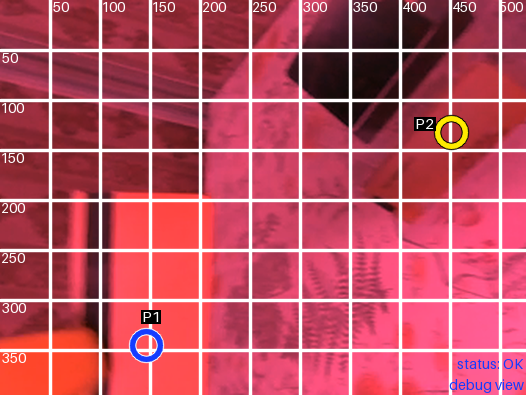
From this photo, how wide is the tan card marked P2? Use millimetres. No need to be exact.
30
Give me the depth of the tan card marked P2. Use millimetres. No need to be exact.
258
